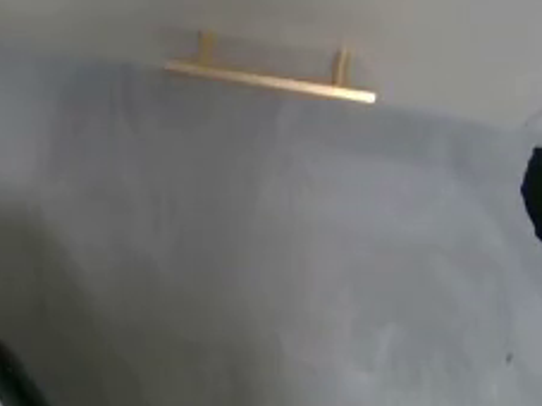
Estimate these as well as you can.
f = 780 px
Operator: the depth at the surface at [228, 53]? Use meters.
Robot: about 0.549 metres
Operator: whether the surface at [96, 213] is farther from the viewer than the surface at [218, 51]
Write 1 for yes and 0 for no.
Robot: 1
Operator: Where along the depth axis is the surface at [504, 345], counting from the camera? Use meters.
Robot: about 0.686 metres
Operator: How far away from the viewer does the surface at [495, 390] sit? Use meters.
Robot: about 0.680 metres
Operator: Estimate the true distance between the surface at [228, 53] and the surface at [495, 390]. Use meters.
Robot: about 0.364 metres
